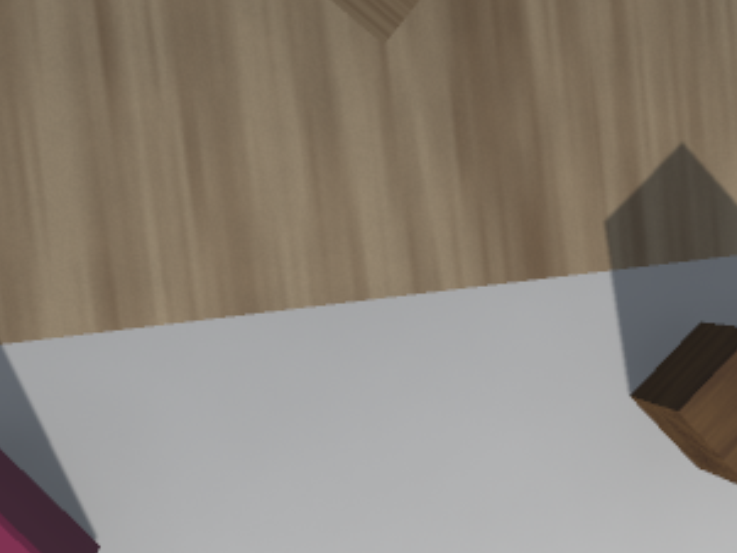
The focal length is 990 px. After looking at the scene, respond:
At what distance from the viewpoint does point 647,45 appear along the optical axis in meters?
0.268

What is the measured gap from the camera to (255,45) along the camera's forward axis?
0.252 metres

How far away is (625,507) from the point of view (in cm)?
27.0

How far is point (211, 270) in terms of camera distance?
9.88 inches

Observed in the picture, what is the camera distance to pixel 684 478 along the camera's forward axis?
0.894ft

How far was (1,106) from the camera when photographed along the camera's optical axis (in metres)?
0.242

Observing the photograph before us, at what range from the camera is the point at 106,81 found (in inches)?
9.70

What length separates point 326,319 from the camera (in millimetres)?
256

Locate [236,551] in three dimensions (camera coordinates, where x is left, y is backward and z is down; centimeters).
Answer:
(3.4, -25.3, 7.1)

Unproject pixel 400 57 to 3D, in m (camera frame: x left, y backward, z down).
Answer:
(-0.008, -0.258, -0.056)

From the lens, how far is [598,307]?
26.8 cm
